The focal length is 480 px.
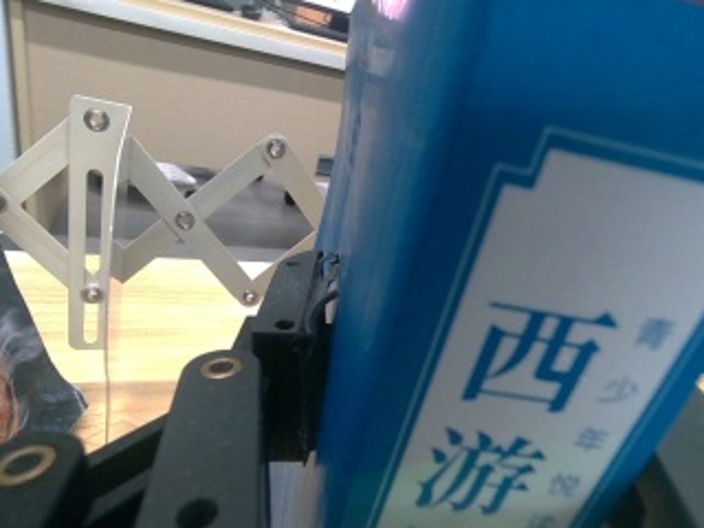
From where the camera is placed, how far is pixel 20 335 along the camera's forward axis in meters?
0.209

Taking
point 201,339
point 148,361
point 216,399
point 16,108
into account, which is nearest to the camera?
point 216,399

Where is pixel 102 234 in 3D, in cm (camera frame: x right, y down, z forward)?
(-12.0, -1.4, 22.8)

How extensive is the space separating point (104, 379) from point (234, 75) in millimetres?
1223

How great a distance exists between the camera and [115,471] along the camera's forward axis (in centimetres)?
6.6

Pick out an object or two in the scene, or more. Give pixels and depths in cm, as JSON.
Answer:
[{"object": "blue cover", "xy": [546, 276], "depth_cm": 4.6}]

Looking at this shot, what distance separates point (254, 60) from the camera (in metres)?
1.318

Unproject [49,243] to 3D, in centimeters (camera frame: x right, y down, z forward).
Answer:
(-14.2, -1.0, 22.4)

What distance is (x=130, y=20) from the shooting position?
1164mm

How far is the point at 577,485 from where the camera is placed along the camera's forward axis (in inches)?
2.27

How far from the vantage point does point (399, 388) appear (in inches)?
2.05

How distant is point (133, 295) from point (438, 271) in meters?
0.341

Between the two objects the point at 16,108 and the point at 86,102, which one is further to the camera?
the point at 16,108

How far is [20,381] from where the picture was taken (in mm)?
207

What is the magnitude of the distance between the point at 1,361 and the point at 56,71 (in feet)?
4.168

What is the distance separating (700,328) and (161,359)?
11.55 inches

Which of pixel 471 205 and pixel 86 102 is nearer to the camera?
pixel 471 205

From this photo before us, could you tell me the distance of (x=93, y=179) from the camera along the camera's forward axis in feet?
0.731
